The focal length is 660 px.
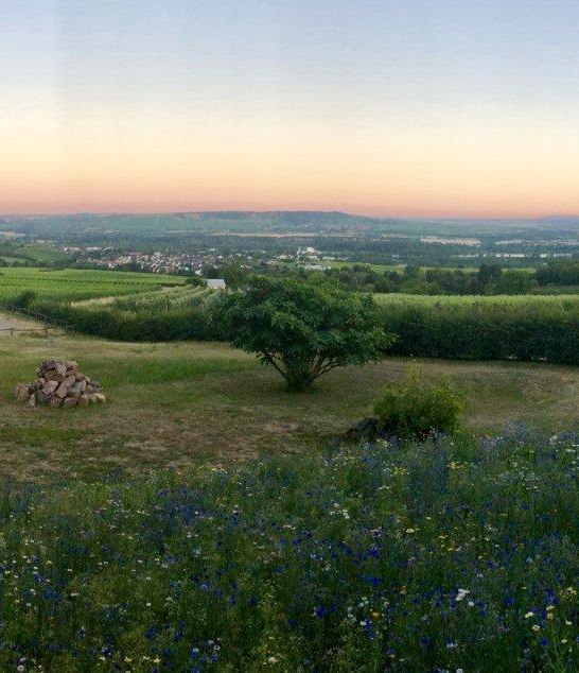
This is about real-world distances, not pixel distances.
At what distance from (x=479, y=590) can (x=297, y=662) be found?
1359 mm

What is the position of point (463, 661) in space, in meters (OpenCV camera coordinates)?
(1.05, 1.97, 3.99)

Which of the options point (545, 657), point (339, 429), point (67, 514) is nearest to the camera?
point (545, 657)

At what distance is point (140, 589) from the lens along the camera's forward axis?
5.08 m

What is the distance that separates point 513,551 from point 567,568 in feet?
1.68

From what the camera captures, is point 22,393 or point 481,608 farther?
point 22,393

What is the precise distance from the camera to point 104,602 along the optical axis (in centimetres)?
502

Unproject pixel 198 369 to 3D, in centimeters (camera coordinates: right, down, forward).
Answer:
(-356, 131, 2591)

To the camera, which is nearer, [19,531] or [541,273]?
[19,531]

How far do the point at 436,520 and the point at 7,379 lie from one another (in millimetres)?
20423

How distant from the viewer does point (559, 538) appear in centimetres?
570

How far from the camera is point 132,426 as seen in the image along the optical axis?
17531mm

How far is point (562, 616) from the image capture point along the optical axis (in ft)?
14.0

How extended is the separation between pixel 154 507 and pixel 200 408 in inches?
504

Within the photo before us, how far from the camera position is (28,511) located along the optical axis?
7.91m

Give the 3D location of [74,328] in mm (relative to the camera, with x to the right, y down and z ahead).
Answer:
(-14798, -548, 45438)

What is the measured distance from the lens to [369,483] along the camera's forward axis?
26.1ft

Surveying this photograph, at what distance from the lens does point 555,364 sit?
2866 centimetres

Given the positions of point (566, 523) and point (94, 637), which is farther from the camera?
point (566, 523)

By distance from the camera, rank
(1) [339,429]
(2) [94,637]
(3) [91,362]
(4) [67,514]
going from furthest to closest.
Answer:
1. (3) [91,362]
2. (1) [339,429]
3. (4) [67,514]
4. (2) [94,637]

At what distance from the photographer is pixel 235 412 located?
19.6 metres

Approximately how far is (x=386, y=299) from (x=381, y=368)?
1753cm

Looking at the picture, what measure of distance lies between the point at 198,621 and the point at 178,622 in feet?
0.47
